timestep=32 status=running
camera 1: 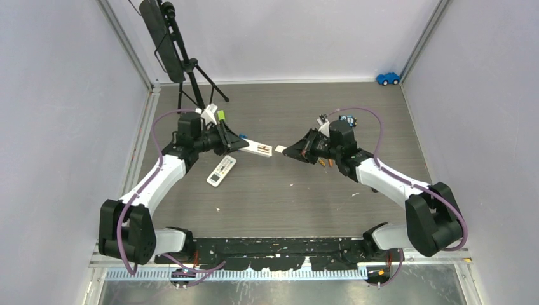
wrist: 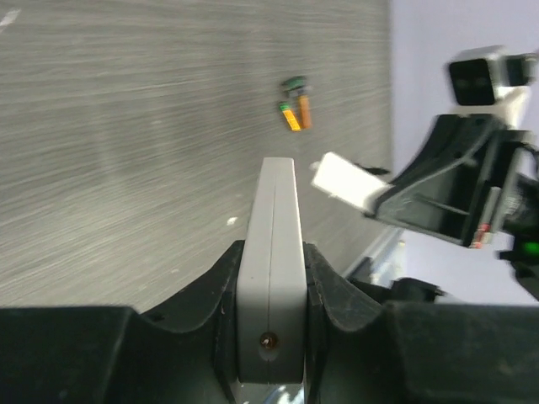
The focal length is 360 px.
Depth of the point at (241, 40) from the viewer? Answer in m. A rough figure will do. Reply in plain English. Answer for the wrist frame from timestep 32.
Seen from the camera, the point at (241, 40) lies at a depth of 0.37 metres.
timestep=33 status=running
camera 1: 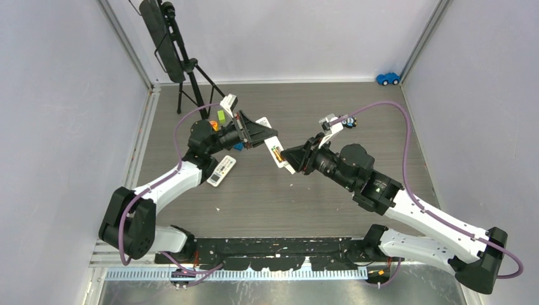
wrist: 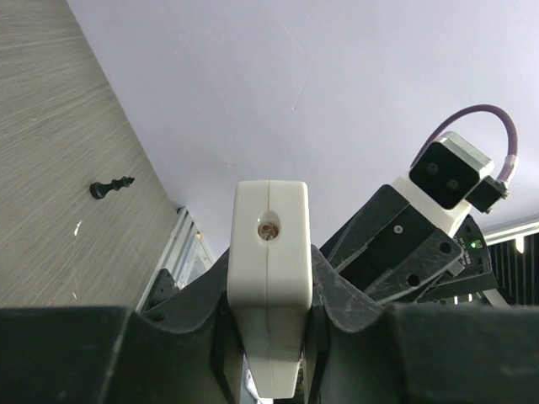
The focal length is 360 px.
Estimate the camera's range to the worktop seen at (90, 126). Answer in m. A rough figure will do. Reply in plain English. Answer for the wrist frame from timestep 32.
The range from the camera to the worktop seen at (90, 126) is 0.26 metres.
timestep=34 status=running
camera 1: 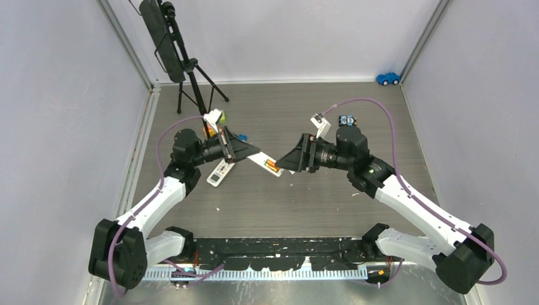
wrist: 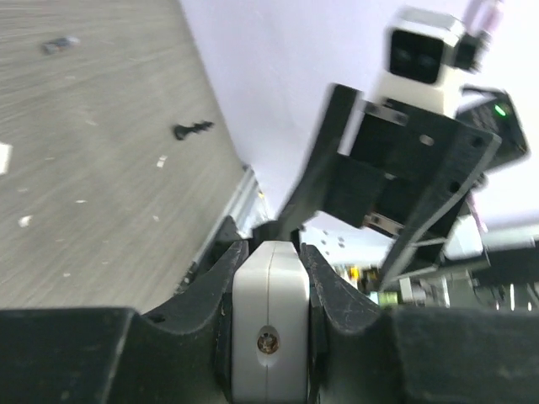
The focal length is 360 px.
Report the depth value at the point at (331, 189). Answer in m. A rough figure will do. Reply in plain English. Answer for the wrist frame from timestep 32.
In camera coordinates, the point at (331, 189) has a depth of 0.24 metres.
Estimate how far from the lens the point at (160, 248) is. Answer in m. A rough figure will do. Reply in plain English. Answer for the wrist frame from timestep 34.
The point at (160, 248) is at a depth of 0.49 metres.
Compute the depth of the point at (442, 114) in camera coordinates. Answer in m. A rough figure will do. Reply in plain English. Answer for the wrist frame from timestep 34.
Measured from the camera, the point at (442, 114) is 0.26 metres away.
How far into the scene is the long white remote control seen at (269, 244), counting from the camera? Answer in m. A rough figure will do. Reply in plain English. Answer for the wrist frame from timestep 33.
Looking through the camera, the long white remote control seen at (269, 244) is about 0.09 metres away.
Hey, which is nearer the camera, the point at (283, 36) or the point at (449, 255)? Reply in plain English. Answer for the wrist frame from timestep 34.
Of the point at (283, 36) and the point at (449, 255), the shallower in depth is the point at (449, 255).
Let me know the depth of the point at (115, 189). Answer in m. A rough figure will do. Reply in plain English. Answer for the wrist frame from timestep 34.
The point at (115, 189) lies at roughly 0.43 metres from the camera.
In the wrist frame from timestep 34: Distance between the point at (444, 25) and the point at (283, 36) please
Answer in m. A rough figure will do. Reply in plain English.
The Euclidean distance from the point at (444, 25) to the point at (283, 36) measures 0.53 metres.
